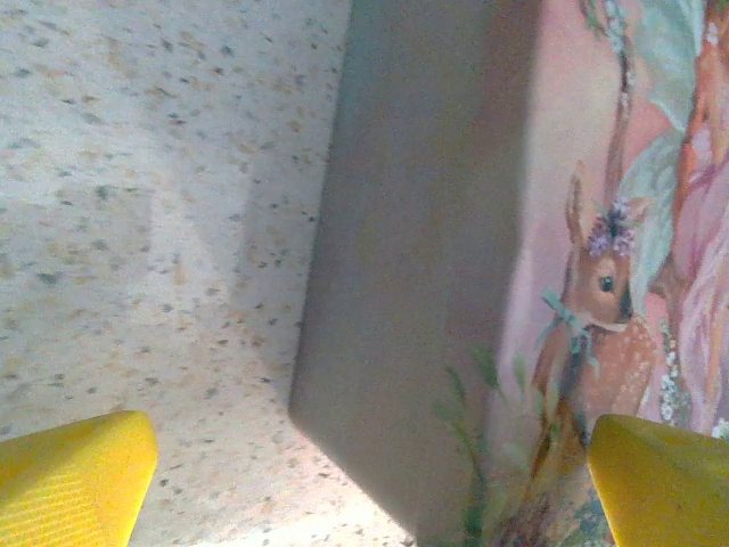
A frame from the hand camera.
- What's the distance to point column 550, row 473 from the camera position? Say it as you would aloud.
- nine centimetres
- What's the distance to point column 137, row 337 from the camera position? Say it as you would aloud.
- twelve centimetres
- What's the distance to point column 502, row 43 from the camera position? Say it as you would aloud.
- nine centimetres
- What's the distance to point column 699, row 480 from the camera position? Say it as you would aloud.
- six centimetres
